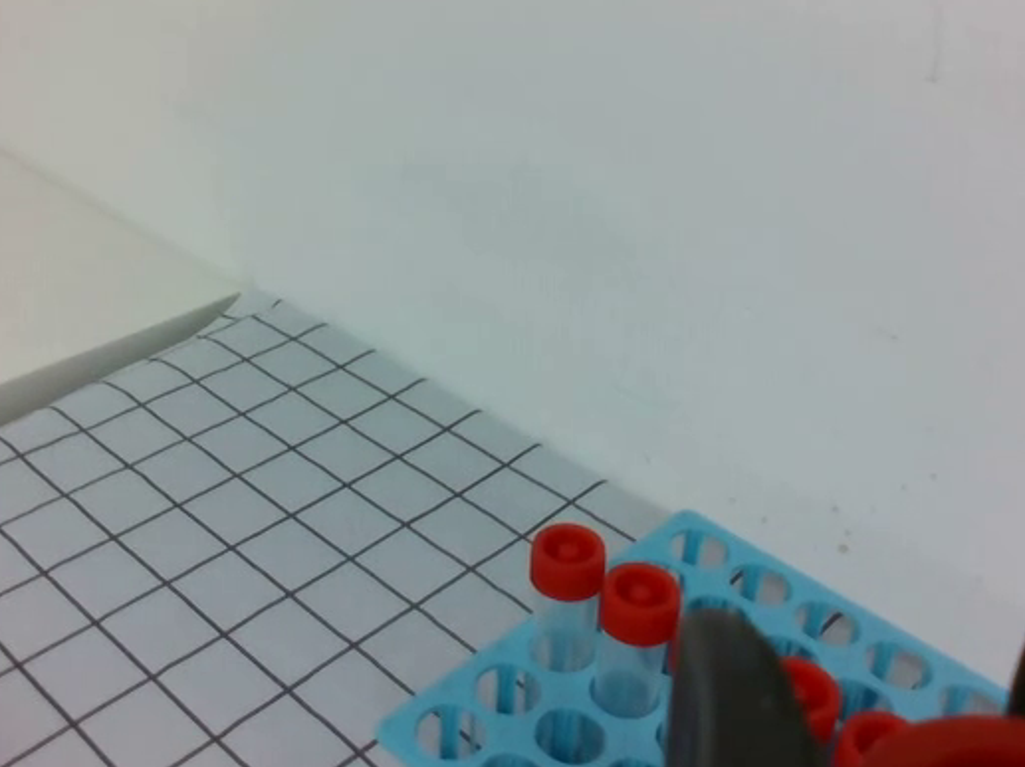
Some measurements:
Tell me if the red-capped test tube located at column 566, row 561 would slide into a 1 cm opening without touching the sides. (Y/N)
N
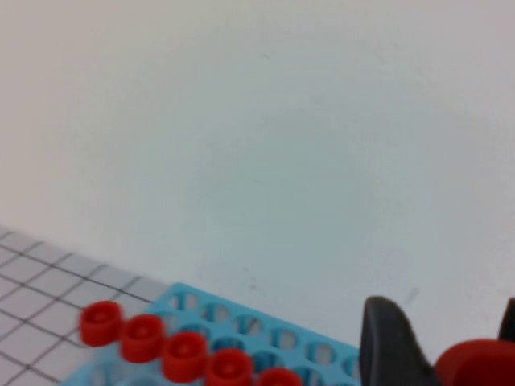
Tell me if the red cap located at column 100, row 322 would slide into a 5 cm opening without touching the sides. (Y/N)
Y
